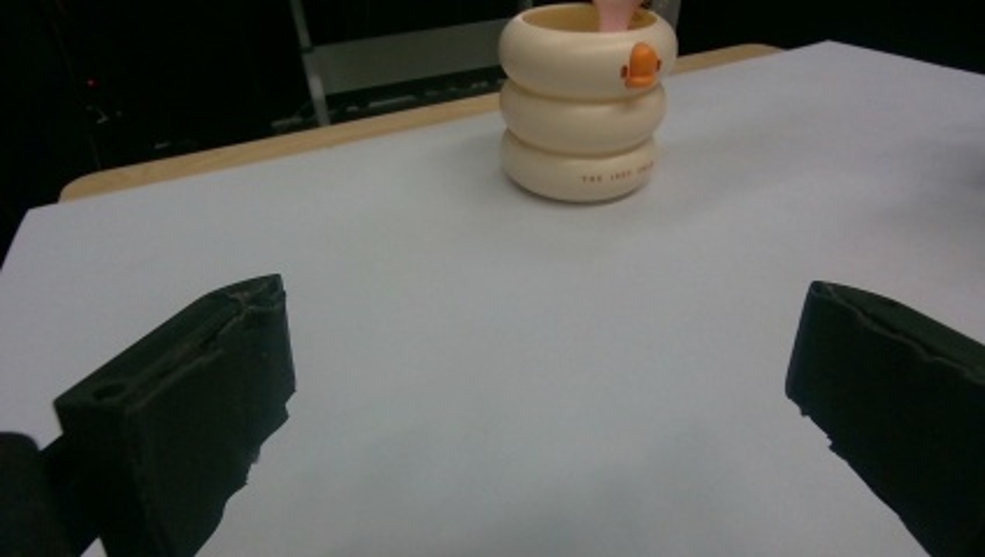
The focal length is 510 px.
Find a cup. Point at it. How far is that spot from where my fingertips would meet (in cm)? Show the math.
Where the fingertips would meet: pixel (535, 312), depth ≈ 11.4 cm
Cup: pixel (584, 103), depth ≈ 27.7 cm
Forward = object depth − fingertip depth = 27.7 − 11.4 = 16.3 cm
Right of the fingertips ≈ 4.1 cm
Down from the fingertips ≈ -10.4 cm
Straight-line distance = √(forward² + right² + down²) = √(16.3² + 4.1² + (-10.4)²) = 19.8 cm
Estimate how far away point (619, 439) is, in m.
0.185
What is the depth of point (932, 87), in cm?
46.5
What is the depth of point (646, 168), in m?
0.315
